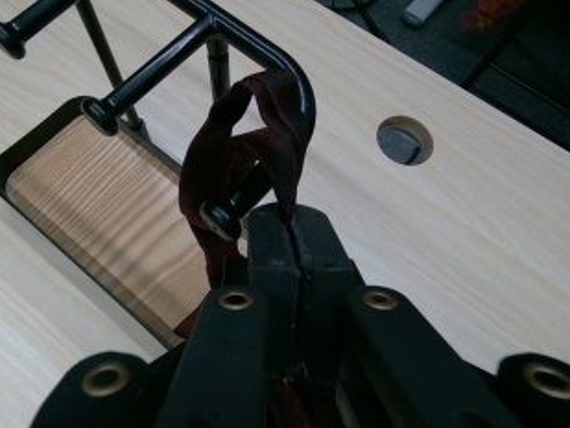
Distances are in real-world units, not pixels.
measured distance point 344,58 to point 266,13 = 0.088 m
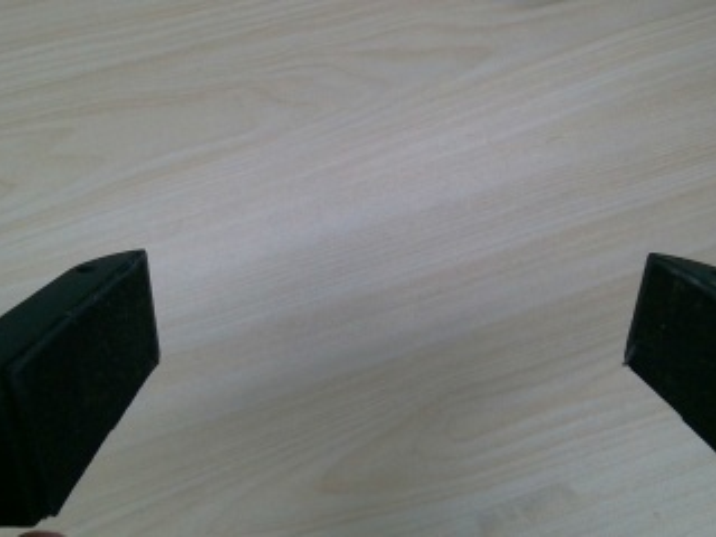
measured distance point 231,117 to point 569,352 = 0.189 m
